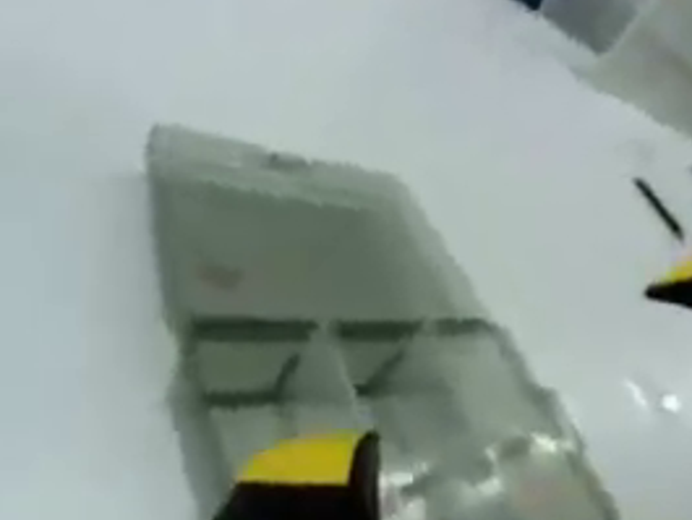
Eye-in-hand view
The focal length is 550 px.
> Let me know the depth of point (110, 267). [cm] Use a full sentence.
Point (110, 267) appears at a camera distance of 24.0 centimeters.
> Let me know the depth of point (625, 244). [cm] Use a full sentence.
Point (625, 244) appears at a camera distance of 55.3 centimeters.
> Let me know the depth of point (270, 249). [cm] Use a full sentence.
Point (270, 249) appears at a camera distance of 27.7 centimeters.
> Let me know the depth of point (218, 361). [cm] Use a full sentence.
Point (218, 361) appears at a camera distance of 21.0 centimeters.
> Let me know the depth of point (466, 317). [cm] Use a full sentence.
Point (466, 317) appears at a camera distance of 28.9 centimeters.
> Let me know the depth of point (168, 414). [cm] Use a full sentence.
Point (168, 414) appears at a camera distance of 21.2 centimeters.
